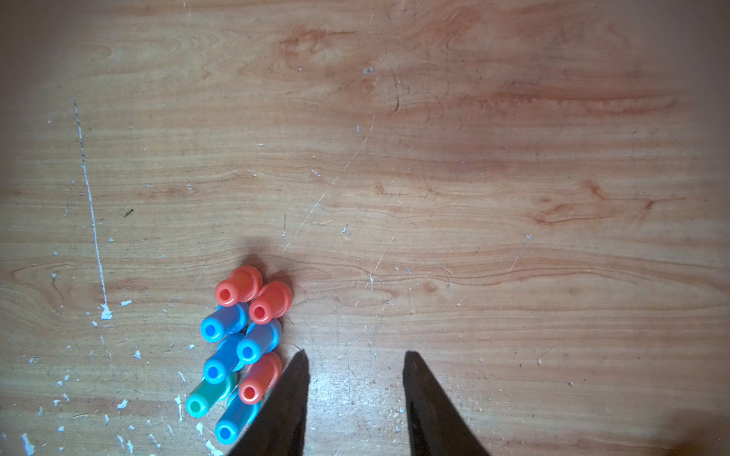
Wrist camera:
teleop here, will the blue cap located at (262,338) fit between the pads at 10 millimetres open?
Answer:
No
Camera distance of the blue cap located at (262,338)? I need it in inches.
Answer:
7.3 inches
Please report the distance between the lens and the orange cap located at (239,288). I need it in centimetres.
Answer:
18.3 centimetres
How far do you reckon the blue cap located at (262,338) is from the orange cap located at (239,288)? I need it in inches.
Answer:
1.5 inches
